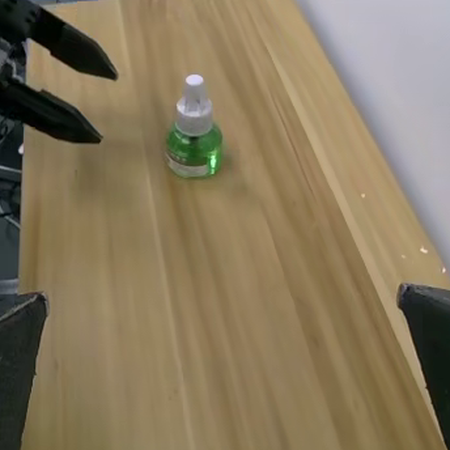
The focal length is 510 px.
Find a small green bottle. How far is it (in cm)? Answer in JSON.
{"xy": [195, 141], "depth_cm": 39.7}
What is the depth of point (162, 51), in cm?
51.4
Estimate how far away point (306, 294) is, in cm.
34.1
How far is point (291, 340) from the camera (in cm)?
32.1
